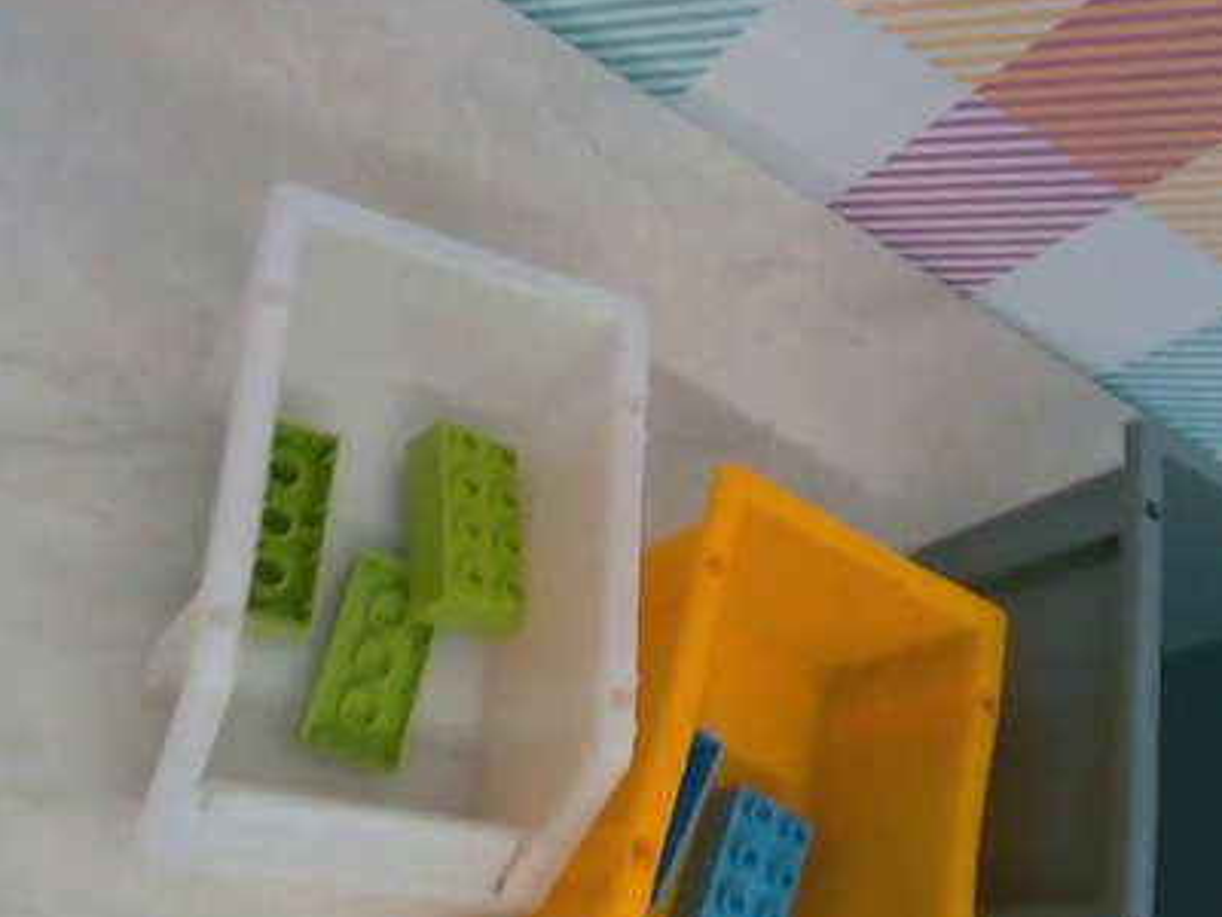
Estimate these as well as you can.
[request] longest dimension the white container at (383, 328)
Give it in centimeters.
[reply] Taking its longest dimension, the white container at (383, 328) measures about 18 cm.
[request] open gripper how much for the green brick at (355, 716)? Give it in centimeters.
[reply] To grasp the green brick at (355, 716), the gripper must open about 3 cm.
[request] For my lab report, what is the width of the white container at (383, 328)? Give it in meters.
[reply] From the image, the width of the white container at (383, 328) is estimated at 0.12 m.
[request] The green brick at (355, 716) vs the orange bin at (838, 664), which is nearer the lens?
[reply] Between the green brick at (355, 716) and the orange bin at (838, 664), the one that comes first in depth is the green brick.
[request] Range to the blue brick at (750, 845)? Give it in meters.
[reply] From where the picture was taken, the blue brick at (750, 845) is about 0.39 m away.
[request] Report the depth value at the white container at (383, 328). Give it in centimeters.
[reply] The distance between the lens and the white container at (383, 328) is 37 cm.
